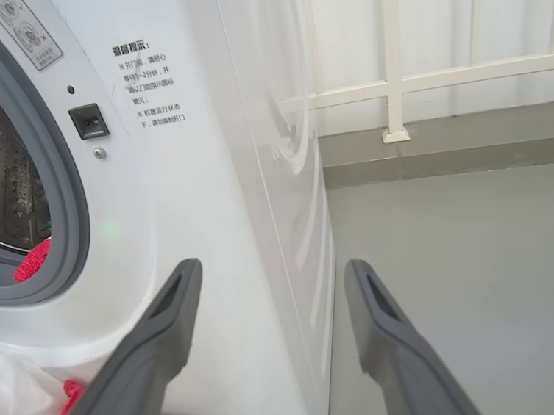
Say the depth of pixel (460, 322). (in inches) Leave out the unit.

23.8

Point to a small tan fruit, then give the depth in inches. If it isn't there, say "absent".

absent

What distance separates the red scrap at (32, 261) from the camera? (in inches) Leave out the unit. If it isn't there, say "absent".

14.1

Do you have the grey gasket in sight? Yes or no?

yes

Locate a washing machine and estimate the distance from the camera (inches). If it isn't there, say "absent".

(232, 242), 10.1 inches

